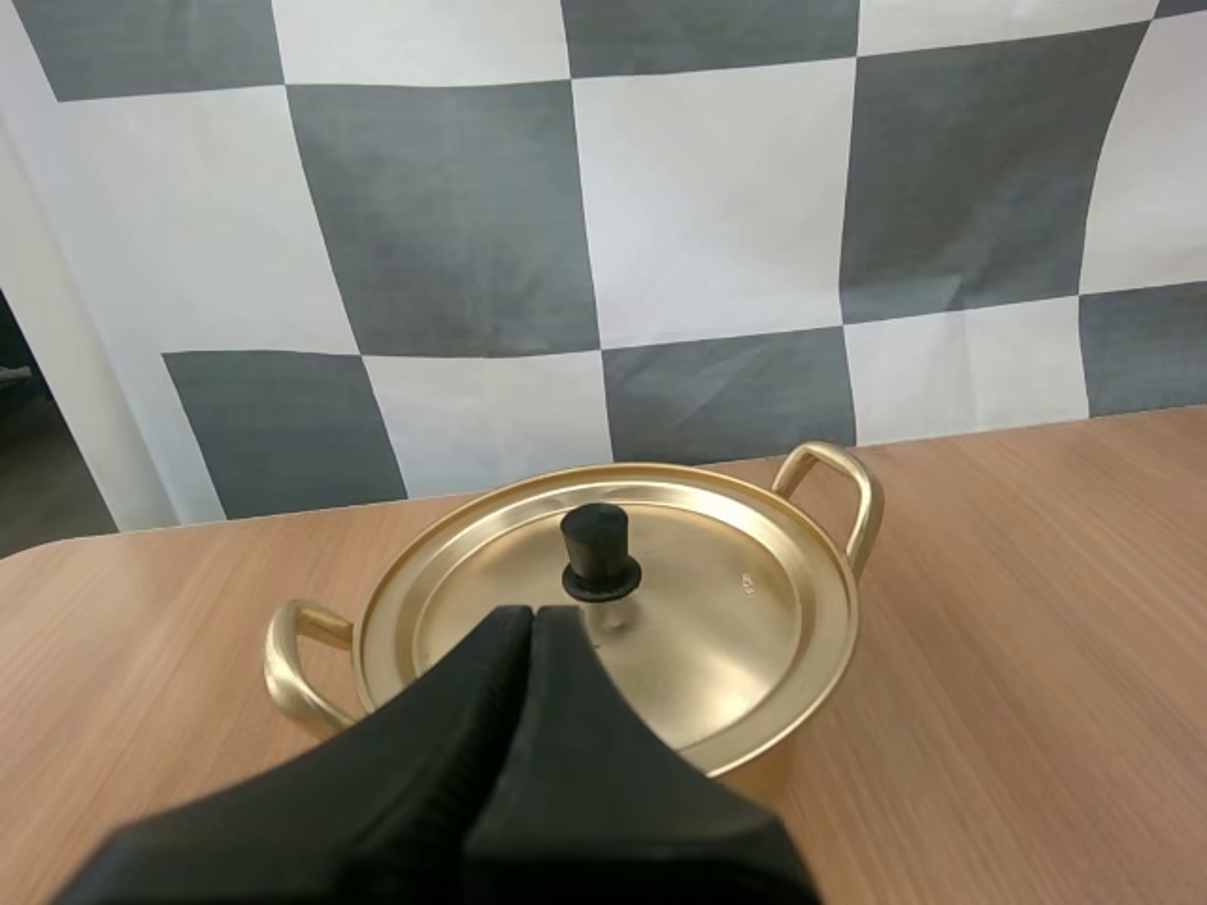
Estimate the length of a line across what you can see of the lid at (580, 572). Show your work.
Actual size ≈ 16.7 cm
Opposite edges: (416, 540), (855, 626)
Size in the image = √((855 − 416)² + (626 − 540)²) = 447 px
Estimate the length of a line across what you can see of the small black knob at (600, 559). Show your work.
Actual size ≈ 3.2 cm
Opposite edges: (599, 503), (602, 599)
Size in the image = √((602 − 599)² + (599 − 503)²) = 96 px
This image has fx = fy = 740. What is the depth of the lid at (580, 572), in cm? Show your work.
Depth = focal length × actual size ÷ size in the image = 740 × 16.7 ÷ 447 = 27.6 cm
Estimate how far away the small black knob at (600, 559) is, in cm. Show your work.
Depth = focal length × actual size ÷ size in the image = 740 × 3.2 ÷ 96 = 24.7 cm
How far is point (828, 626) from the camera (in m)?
0.233
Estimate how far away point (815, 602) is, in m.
0.244
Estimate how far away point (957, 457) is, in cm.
45.0
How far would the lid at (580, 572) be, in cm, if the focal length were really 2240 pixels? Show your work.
Depth = focal length × actual size ÷ size in the image = 2240 × 16.7 ÷ 447 = 83.7 cm
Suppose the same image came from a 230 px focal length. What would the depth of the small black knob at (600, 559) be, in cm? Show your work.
Depth = focal length × actual size ÷ size in the image = 230 × 3.2 ÷ 96 = 7.7 cm
